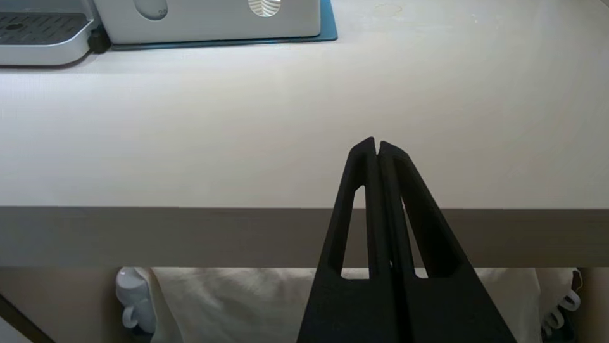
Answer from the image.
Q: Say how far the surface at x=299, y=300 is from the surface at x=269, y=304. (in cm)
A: 5.3cm.
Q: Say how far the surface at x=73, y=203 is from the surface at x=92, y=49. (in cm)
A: 27.6cm.
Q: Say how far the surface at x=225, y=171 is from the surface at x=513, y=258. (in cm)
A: 27.7cm.
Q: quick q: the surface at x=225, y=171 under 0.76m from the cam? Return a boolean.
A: True
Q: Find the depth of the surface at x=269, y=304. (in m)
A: 0.679m.
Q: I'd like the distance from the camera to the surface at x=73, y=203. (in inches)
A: 14.0in.
